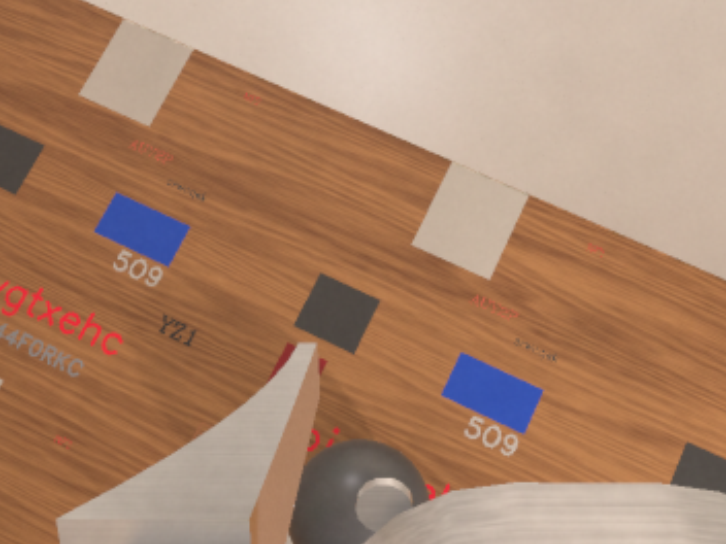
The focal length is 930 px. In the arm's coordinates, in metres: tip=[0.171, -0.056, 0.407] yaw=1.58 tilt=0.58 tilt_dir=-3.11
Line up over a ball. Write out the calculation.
Ball: pixel (337, 491)
Where the gripper would land: (479, 448)
Error right in the image ~ -0.063 m
Error up in the image ~ -0.020 m
Image right, in the arm's axes = (cos(yaw), sin(yaw)) = (cos(1.58), sin(1.58)) = (-0.009, 1.000)
Image up, in the arm's axes = (-sin(yaw), cos(yaw)) = (-1.000, -0.009)
Move = error right * image right + error up * image up = -0.063 * (-0.009, 1.000) + (-0.020) * (-1.000, -0.009) = (0.021, -0.063) m
Target = tip + move = (0.171, -0.056) + (0.021, -0.063) = (0.192, -0.119) m
Length of the move = sqrt(0.021**2 + (-0.063)**2) = 0.066 m
Lined up before the move (within 0.02 m)? 0.066 >= 0.02, so no
